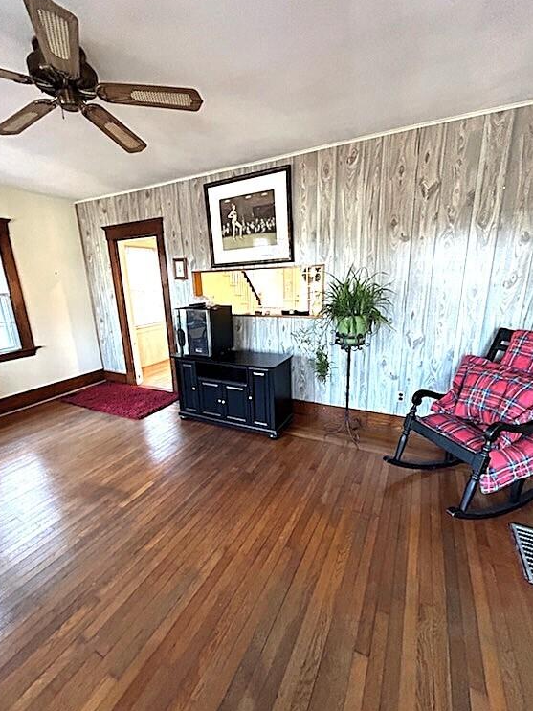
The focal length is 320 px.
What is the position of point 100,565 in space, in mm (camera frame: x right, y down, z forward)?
(-945, 1198, 1827)

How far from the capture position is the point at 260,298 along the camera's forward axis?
222 inches

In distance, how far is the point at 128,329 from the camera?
4.80m

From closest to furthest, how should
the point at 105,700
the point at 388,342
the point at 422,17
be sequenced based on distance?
the point at 105,700 < the point at 422,17 < the point at 388,342

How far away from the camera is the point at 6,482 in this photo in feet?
8.59

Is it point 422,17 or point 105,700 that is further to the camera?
point 422,17

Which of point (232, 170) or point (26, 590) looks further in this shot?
point (232, 170)

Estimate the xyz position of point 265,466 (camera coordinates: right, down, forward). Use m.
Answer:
(-0.01, 0.95, 2.75)

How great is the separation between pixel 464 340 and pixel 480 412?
74 cm

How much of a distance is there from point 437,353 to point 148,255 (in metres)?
5.04

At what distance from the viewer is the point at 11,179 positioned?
11.9 ft

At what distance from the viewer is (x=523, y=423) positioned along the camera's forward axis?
2.09m

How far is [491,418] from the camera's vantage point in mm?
2307

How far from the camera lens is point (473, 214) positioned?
260 cm

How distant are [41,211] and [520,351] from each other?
18.0ft

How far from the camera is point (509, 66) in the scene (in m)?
1.92

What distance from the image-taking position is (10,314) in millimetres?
4060

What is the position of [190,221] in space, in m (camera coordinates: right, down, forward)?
(-0.89, -1.58, 3.84)

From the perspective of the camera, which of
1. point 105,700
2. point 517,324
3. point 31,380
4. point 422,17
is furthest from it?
point 31,380

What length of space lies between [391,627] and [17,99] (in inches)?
141

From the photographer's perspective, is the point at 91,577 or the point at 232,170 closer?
the point at 91,577

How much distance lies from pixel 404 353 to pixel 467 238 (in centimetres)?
107

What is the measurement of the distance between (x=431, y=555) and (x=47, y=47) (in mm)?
3008
